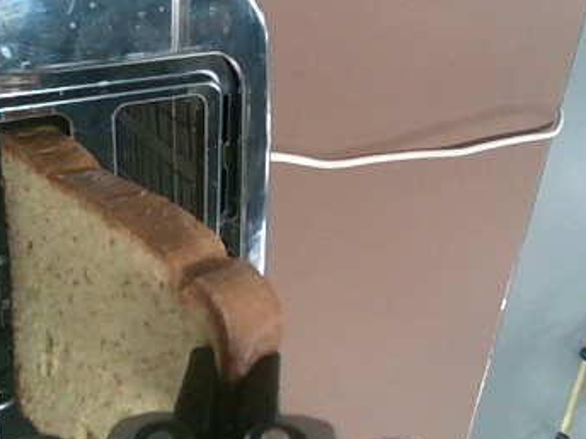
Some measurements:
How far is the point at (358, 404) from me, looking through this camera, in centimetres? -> 72.3
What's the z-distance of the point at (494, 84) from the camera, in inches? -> 25.3
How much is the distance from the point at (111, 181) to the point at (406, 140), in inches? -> 17.3
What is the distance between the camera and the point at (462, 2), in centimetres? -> 57.0
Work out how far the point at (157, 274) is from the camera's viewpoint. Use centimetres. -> 16.6
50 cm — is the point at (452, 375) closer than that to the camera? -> no
